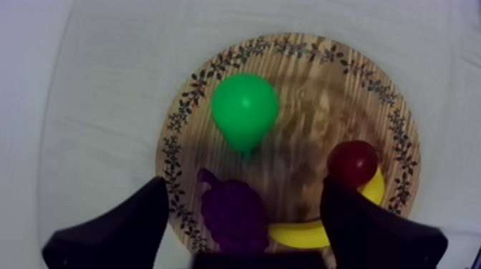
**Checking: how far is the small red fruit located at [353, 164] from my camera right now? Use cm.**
27.8

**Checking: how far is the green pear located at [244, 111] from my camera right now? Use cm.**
27.4

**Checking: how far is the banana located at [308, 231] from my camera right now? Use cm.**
30.0

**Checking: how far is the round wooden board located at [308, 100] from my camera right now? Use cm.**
32.1

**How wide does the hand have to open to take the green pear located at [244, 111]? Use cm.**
7.1

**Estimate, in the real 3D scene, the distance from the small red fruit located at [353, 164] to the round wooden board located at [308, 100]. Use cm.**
9.3

